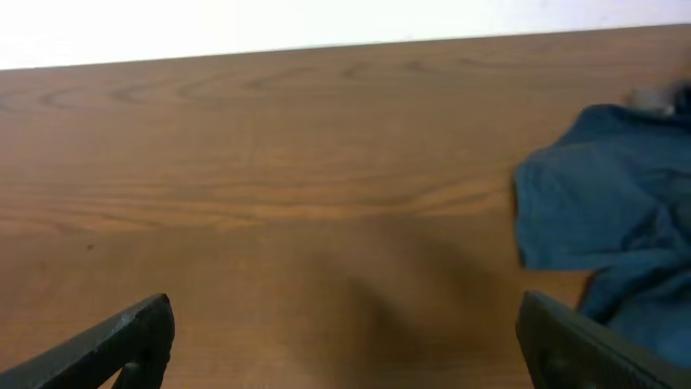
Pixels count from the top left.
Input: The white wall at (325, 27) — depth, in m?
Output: approx. 0.53 m
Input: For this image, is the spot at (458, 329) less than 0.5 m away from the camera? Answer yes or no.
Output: yes
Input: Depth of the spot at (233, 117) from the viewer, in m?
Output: approx. 0.44 m
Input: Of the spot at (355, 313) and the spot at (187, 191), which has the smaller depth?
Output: the spot at (355, 313)
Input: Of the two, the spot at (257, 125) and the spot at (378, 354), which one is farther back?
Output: the spot at (257, 125)
